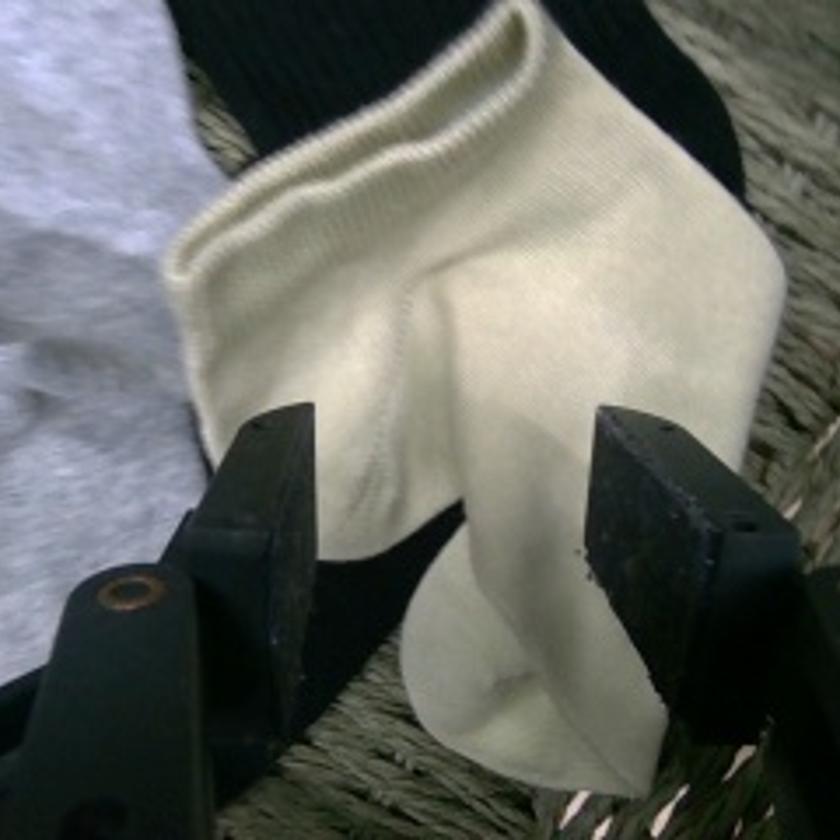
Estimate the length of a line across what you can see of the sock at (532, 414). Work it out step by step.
Physical size ≈ 8.5 cm
Opposite edges: (351, 556), (760, 238)
Size in the image = √((760 − 351)² + (556 − 238)²) = 518 px
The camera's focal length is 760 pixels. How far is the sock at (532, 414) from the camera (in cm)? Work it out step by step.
Distance = focal length × physical size ÷ size in the image = 760 × 8.5 ÷ 518 = 12.5 cm
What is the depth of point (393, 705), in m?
0.157
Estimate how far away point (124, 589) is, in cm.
6.7
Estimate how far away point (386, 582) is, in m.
0.146
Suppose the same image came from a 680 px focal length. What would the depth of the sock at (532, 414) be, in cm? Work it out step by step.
Distance = focal length × physical size ÷ size in the image = 680 × 8.5 ÷ 518 = 11.2 cm
